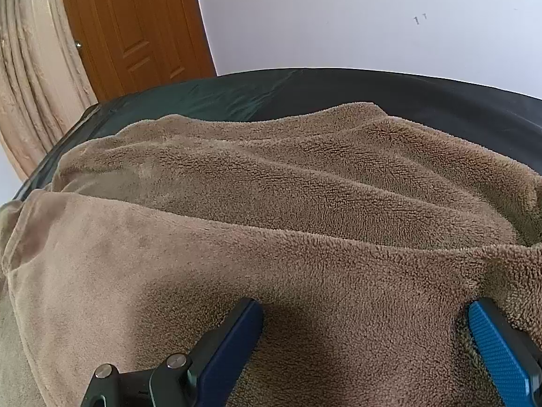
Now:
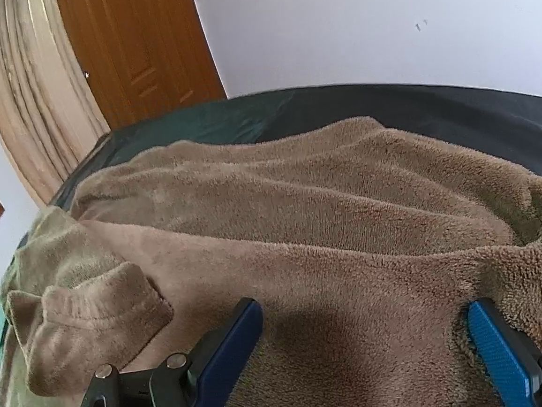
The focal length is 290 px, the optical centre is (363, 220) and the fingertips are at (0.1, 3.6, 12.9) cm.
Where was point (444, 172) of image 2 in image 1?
[449, 165]
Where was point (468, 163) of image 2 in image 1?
[475, 158]
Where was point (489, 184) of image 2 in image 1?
[494, 181]
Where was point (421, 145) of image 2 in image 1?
[427, 136]
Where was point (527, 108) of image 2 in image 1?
[526, 109]
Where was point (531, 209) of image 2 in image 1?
[536, 210]
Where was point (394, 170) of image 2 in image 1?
[398, 159]
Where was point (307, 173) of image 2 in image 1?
[305, 155]
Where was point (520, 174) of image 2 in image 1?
[526, 174]
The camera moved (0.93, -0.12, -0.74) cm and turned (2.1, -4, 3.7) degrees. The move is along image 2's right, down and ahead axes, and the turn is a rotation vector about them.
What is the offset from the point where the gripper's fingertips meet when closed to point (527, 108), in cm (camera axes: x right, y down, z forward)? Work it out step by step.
Match in image 1: (526, 109)
Lens distortion: large, but it mostly cancels out here
Corrected for the turn = (526, 109) rotated by (-2.1, 4, -3.7) degrees = (544, 105)
Parallax in x = 544 − 527 = 17 px
Pixels from centre = 544 − 363 = 181 px
Depth = (focal length × move right − pixels from centre × move ahead) ÷ parallax = (290 × 0.93 − 181 × (-0.74)) ÷ 17 = (269.7 − (-133.94)) ÷ 17 = 403.64 ÷ 17 = 23.7 cm
Right of the camera ≈ 16.0 cm
Down from the camera ≈ -11.0 cm
From the fingertips = (right, down, depth) − fingertips = (16.0, -11.0, 23.7) − (0.1, 3.6, 12.9) = (15.9, -14.6, 10.8) cm
Would closing now pinch that exact spot? no
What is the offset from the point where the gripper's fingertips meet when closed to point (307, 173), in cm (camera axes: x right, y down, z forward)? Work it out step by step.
Match in image 1: (305, 155)
Lens distortion: too large to triangulate
Depth by eye ≈ 18.0 cm
Right of the camera = (x − centre x) × depth ÷ focal length = (307 − 363) × 18.0 ÷ 290 = -3.5 cm
Down from the camera = (y − centre y) × depth ÷ focal length = (173 − 220) × 18.0 ÷ 290 = -2.9 cm
From the fingertips = (right, down, depth) − fingertips = (-3.5, -2.9, 18.0) − (0.1, 3.6, 12.9) = (-3.6, -6.5, 5.1) cm
Would closing now pinch that exact spot? no
